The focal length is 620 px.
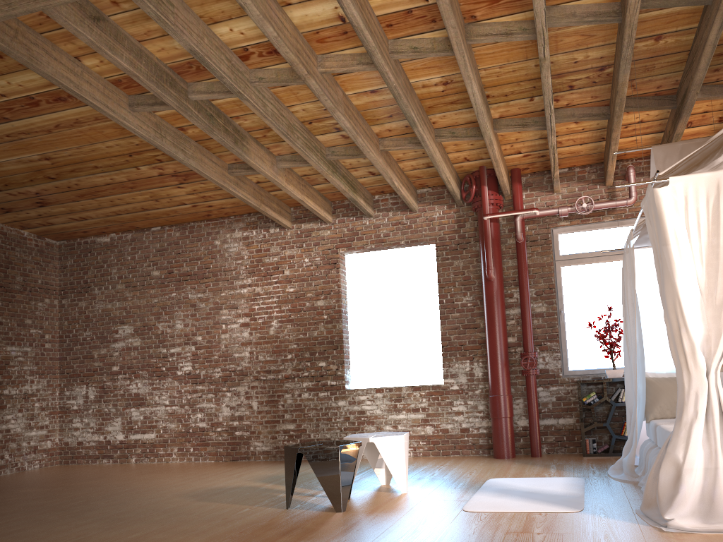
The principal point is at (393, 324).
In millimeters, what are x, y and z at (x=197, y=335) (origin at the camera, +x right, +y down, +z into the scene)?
(-2728, 150, 8706)

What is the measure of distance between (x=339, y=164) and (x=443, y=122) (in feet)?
4.54

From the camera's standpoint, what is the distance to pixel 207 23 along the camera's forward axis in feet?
14.6

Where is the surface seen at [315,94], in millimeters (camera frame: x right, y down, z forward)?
(-627, -1843, 4989)

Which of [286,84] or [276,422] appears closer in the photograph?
[286,84]

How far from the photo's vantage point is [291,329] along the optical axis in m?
8.30

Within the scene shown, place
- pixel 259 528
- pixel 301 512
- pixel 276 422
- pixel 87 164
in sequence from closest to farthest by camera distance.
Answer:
pixel 259 528 < pixel 301 512 < pixel 87 164 < pixel 276 422

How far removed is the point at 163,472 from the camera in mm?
7632

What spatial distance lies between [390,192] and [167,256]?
11.2 feet

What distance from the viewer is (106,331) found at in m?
9.14

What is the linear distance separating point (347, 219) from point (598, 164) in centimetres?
318

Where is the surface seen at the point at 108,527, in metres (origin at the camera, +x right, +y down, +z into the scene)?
(-2.07, 1.48, 4.55)

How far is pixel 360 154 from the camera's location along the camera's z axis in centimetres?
658

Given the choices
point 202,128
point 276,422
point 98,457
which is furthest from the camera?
point 98,457

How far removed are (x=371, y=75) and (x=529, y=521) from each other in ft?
12.3

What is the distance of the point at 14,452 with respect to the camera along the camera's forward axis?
27.9 feet

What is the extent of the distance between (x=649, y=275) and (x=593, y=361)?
1650 mm

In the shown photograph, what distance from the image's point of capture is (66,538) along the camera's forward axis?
426 centimetres

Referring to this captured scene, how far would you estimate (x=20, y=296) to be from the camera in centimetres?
879

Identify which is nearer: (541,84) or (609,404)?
(541,84)

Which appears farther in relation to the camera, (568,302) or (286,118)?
(568,302)

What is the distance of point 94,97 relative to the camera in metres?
4.99

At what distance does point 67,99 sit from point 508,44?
3.78 m
